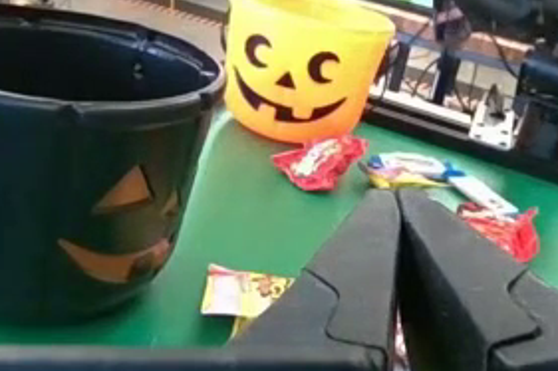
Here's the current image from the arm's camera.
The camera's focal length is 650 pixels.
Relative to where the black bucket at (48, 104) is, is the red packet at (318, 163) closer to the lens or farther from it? farther
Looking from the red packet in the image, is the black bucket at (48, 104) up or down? up
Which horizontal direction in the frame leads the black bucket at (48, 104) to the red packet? right
